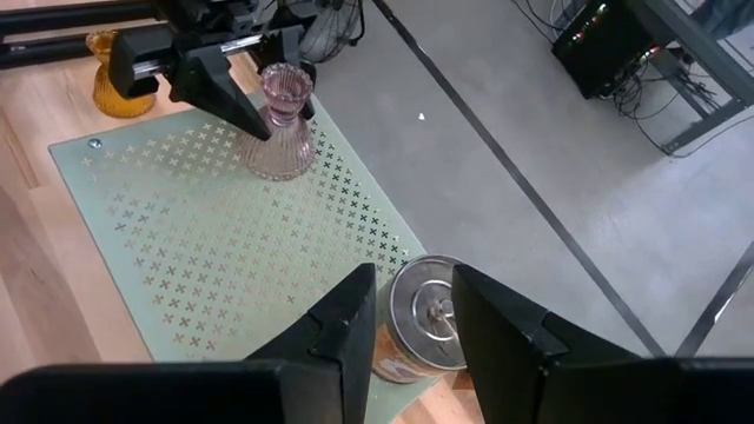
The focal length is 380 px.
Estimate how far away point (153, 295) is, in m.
0.271
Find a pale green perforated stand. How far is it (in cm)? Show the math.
Pixel: (229, 246)
Edge pixels: (110, 270), (351, 150)
Span in the image = √((351 − 110)² + (270 − 150)²) = 269 px
True span ≈ 22.5 cm
Depth = focal length × true span / span in the image = 380 × 22.5 / 269 = 31.8 cm
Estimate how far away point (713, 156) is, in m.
2.666
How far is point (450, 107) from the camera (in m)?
1.997
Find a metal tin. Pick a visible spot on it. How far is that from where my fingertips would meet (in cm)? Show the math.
Where the fingertips would meet: at (421, 277), depth ≈ 10.9 cm
Metal tin: at (417, 346), depth ≈ 23.0 cm
Forward = object depth − fingertip depth = 23.0 − 10.9 = 12.1 cm
Right of the fingertips ≈ 0.9 cm
Down from the fingertips ≈ 6.3 cm
Distance = √(forward² + right² + down²) = √(12.1² + 0.9² + 6.3²) = 13.7 cm
